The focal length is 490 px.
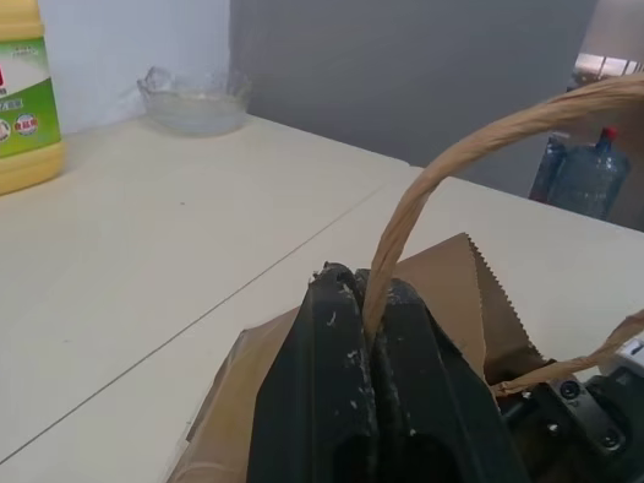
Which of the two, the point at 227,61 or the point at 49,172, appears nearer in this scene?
the point at 49,172

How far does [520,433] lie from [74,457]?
219mm

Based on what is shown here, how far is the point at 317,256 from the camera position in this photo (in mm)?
439

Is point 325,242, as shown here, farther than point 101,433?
Yes

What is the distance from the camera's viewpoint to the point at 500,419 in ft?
0.200

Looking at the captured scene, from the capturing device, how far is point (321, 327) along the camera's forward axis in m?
0.071

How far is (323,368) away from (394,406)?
1.0cm

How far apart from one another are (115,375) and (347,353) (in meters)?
0.276

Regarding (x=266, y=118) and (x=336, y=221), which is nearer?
(x=336, y=221)

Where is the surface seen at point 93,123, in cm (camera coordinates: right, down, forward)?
(-32.0, -16.6, 67.2)

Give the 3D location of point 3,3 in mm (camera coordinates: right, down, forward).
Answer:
(-287, -215, 427)

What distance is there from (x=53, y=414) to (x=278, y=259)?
21.4cm

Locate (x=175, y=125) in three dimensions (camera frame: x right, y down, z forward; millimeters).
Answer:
(-202, -160, 667)

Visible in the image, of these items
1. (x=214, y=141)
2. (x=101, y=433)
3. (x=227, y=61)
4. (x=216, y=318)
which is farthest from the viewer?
(x=227, y=61)

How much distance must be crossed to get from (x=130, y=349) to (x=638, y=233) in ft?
1.739

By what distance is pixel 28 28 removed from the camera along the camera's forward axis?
445mm

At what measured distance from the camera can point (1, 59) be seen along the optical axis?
434mm

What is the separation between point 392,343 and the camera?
0.068 metres

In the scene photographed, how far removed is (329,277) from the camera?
8.4cm

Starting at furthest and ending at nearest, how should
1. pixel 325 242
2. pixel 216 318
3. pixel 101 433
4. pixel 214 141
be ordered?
pixel 214 141
pixel 325 242
pixel 216 318
pixel 101 433

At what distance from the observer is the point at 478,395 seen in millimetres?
64

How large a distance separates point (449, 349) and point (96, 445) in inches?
9.89

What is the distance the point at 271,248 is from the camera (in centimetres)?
44.3
